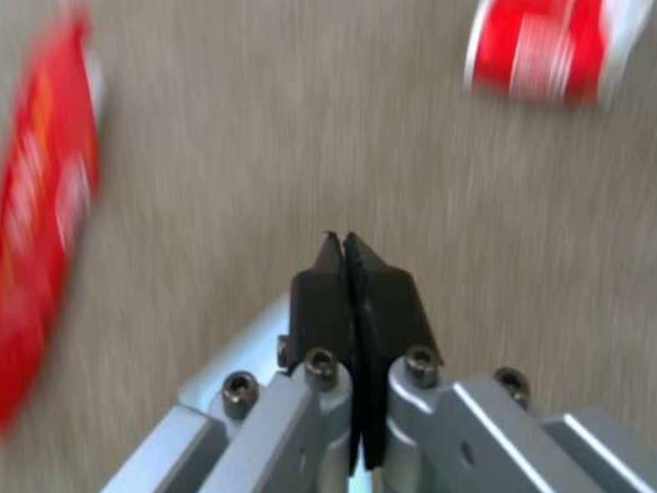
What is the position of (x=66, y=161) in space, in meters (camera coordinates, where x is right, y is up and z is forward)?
(-0.172, 0.042, 0.256)

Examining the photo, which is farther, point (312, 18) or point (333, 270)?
point (312, 18)

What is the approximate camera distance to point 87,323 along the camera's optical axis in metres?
0.230

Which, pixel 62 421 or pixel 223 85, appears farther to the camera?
pixel 223 85

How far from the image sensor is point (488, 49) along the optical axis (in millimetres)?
273

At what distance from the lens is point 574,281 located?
232 millimetres

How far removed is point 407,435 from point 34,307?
9.30 inches

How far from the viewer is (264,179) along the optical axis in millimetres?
260

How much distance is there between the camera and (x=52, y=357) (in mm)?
224

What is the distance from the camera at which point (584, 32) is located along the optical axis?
0.858 feet

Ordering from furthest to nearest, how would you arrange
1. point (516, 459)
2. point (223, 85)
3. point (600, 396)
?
1. point (223, 85)
2. point (600, 396)
3. point (516, 459)

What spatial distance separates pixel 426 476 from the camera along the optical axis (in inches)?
3.62

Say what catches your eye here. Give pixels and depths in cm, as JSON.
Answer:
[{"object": "red wrapper", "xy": [31, 213], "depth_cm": 24.1}]

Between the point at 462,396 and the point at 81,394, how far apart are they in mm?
218

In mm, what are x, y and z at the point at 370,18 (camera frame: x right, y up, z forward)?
(31, 126, 304)

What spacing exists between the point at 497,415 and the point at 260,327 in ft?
0.552

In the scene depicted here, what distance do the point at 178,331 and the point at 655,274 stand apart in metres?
0.269

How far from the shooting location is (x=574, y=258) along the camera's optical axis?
0.237 metres
